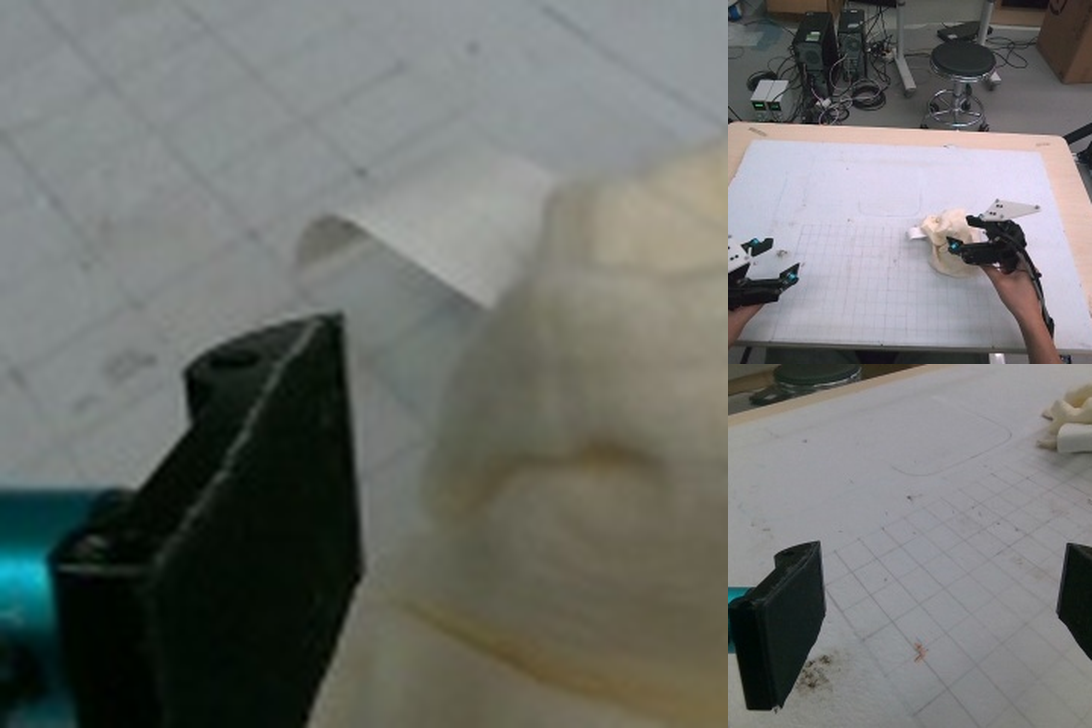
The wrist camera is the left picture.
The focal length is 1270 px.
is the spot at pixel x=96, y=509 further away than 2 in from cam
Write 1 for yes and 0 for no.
1
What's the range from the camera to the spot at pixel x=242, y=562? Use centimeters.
approximately 8.0 cm
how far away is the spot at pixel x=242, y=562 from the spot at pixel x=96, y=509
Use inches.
approximately 0.4 in
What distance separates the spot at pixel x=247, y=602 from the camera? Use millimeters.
approximately 80 mm
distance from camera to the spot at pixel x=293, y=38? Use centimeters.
approximately 27.1 cm
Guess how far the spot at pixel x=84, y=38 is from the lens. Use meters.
approximately 0.285 m
